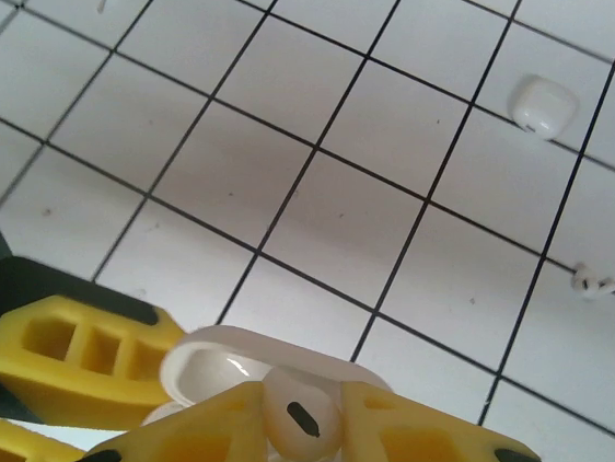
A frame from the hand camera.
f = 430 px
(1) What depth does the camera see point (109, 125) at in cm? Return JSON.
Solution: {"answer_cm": 35.7}
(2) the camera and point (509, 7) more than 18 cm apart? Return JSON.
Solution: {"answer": true}
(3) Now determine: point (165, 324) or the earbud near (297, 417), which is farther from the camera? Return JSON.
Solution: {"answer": "point (165, 324)"}
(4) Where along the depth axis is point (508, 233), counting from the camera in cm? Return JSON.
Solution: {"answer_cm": 34.5}
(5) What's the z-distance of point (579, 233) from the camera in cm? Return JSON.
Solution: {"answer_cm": 34.8}
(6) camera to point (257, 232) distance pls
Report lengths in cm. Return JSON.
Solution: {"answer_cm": 33.6}
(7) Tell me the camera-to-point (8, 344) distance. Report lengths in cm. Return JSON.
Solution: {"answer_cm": 8.8}
